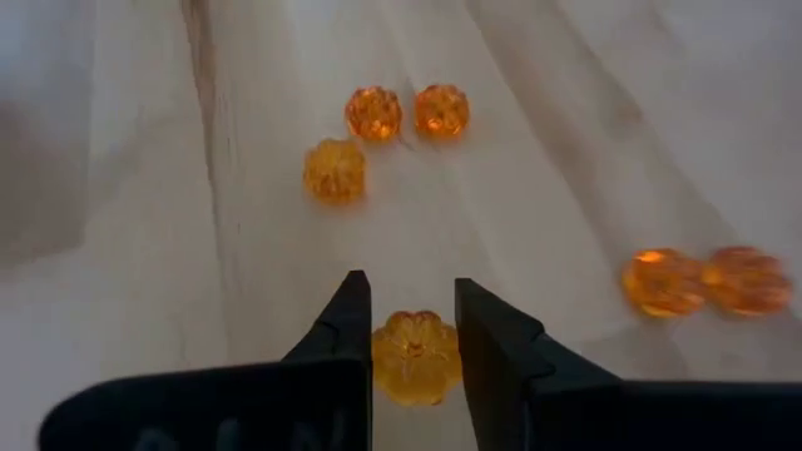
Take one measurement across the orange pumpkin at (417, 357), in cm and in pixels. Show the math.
True size ≈ 2.2 cm
Edges: (417, 311), (417, 405)
Apparent size = 405 − 311 = 94 px
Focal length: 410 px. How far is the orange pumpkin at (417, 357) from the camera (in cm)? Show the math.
Depth = focal length × true size ÷ apparent size = 410 × 2.2 ÷ 94 = 9.6 cm
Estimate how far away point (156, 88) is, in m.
0.179
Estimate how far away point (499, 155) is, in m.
0.164
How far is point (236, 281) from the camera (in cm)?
13.9
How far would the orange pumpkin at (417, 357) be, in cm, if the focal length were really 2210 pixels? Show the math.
Depth = focal length × true size ÷ apparent size = 2210 × 2.2 ÷ 94 = 51.7 cm
